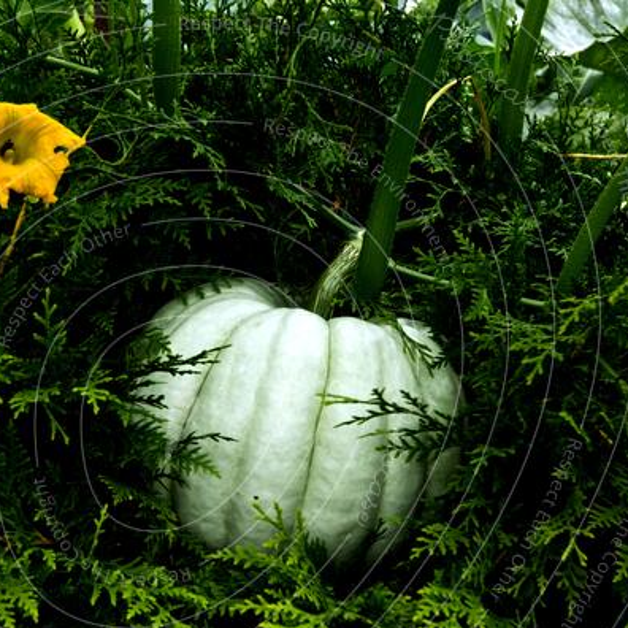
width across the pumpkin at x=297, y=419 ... 29 cm
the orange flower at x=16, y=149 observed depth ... 144 cm
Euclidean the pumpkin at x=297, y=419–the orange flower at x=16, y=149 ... 33 cm
